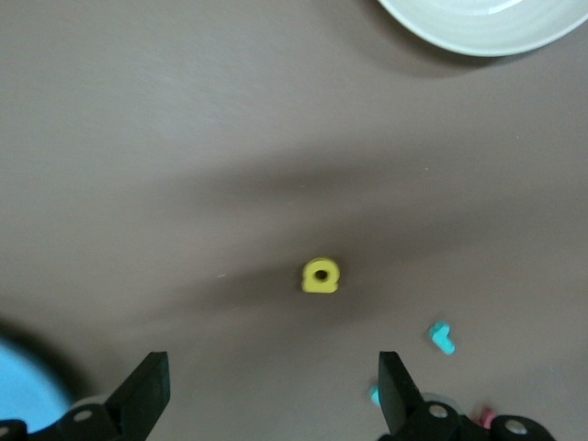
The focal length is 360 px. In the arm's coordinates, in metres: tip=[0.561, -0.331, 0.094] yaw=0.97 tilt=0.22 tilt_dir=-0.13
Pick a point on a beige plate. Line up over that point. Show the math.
Beige plate: pixel (478, 22)
Where the gripper would land: (268, 269)
Offset right in the image ≈ 0.139 m
Offset up in the image ≈ 0.165 m
Image right, in the arm's axes = (cos(yaw), sin(yaw)) = (cos(0.97), sin(0.97)) = (0.565, 0.825)
Image up, in the arm's axes = (-sin(yaw), cos(yaw)) = (-0.825, 0.565)
Move = offset right × image right + offset up × image up = 0.139 × (0.565, 0.825) + 0.165 × (-0.825, 0.565) = (-0.058, 0.208) m
Target = tip + move = (0.561, -0.331) + (-0.058, 0.208) = (0.503, -0.123) m
Length of the move = √((-0.058)² + 0.208²) = 0.216 m
Lined up before moving (within 0.02 m)? 0.216 ≥ 0.02, so no
